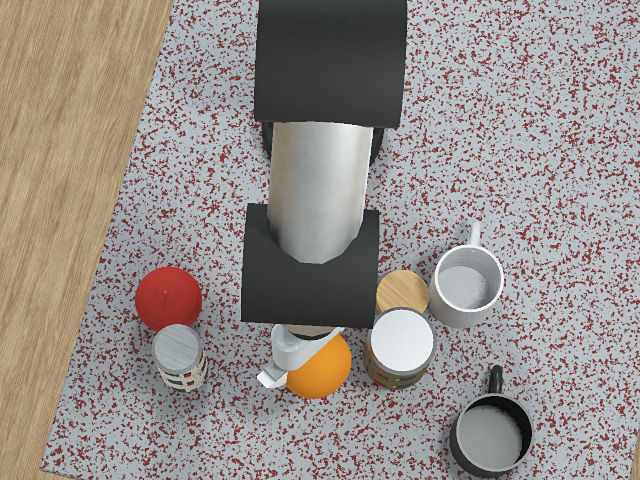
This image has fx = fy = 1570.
How far is it from the cylinder near x=402, y=291 over to the surface at x=255, y=87 in centimetres? Roughly is fine. Spell it out.

fifty-eight centimetres

Depth reading at the surface at x=76, y=282 in centimetres? Roughly is fine. Spell it out.

two hundred sixty-five centimetres

The surface at x=255, y=87 and the can near x=399, y=348: which of them is farther from the lens?

the can near x=399, y=348

Straight-line distance, the mug near x=465, y=283 to the surface at x=134, y=345 in centimetres? Roughly is fine. Spell it out.

thirty-eight centimetres

does the surface at x=53, y=296 exceed 600 centimetres in distance from the camera
True or false?

false

